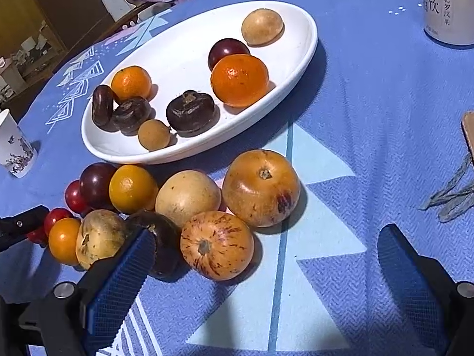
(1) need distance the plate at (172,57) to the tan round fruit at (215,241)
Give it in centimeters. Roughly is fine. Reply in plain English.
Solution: About 28 cm apart.
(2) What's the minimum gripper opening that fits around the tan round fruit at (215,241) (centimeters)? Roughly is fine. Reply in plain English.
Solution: I'd say 4 cm.
